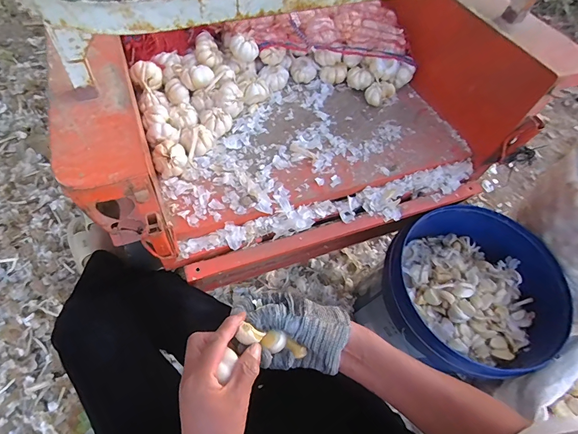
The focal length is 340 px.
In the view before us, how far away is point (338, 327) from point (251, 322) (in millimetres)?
92

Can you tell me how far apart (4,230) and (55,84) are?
26.96 inches

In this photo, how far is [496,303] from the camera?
70.0cm

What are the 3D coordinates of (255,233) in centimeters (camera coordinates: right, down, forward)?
(-5.8, 2.7, 57.1)

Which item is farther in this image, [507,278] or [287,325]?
[507,278]

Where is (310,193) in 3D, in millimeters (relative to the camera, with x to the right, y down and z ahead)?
(36, -41, 602)

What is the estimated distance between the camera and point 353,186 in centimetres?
63.3

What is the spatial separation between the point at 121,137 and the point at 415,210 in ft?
1.735

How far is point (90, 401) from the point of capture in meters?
0.416

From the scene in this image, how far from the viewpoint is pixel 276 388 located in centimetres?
51.4

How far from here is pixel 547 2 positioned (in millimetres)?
2153

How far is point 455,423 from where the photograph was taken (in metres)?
0.366

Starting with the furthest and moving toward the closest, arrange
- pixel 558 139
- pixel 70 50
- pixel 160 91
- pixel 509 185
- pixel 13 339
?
pixel 558 139 → pixel 509 185 → pixel 13 339 → pixel 160 91 → pixel 70 50

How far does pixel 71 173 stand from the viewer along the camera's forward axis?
1.124 feet

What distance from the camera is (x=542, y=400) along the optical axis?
21.49 inches

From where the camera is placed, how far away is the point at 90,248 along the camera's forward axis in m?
0.840

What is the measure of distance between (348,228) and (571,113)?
1552 millimetres

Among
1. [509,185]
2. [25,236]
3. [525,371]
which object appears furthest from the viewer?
[509,185]

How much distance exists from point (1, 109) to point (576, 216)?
1.641m

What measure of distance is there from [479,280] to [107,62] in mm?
756

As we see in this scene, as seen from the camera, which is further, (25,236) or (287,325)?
(25,236)

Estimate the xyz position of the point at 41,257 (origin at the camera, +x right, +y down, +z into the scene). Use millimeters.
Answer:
(-669, 109, 852)
